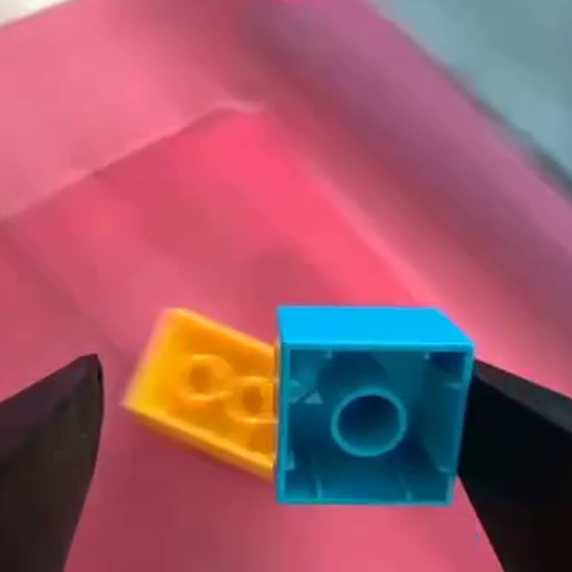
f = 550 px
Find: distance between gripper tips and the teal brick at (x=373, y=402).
2.0 cm
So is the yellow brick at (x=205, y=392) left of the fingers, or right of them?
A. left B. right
A
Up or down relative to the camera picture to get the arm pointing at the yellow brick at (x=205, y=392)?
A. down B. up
A
